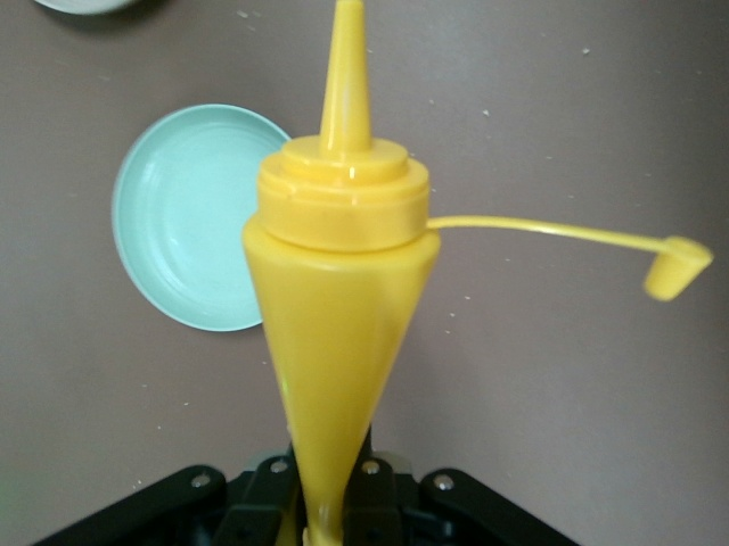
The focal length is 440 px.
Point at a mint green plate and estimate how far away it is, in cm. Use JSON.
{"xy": [183, 204], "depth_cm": 41.1}
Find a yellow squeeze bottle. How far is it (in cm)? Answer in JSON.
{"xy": [340, 245], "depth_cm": 8.1}
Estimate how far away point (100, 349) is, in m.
0.451
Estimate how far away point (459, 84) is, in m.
0.365
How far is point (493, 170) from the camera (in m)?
0.368
